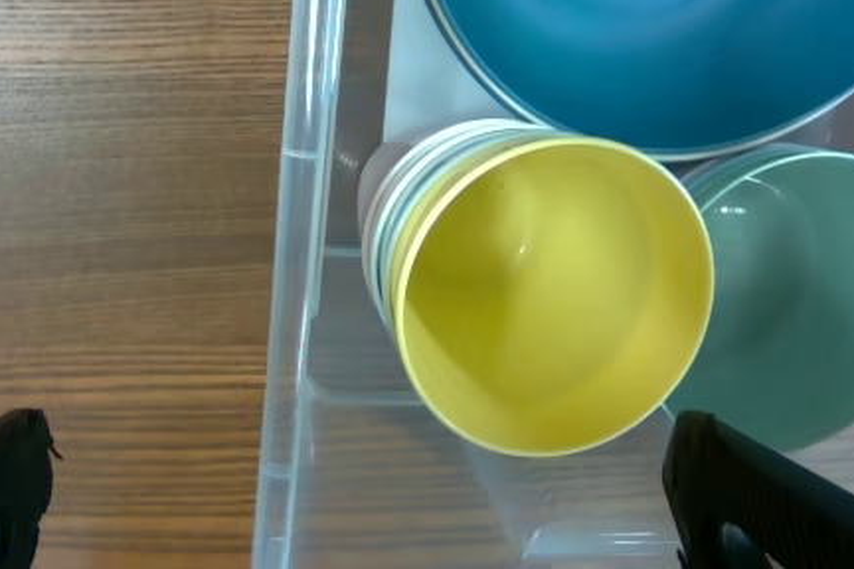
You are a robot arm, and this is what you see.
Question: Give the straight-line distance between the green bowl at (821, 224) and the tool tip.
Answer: 26.6 cm

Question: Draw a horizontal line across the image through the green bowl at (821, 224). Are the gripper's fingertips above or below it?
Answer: below

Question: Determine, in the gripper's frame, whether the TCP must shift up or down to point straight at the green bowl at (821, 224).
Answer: down

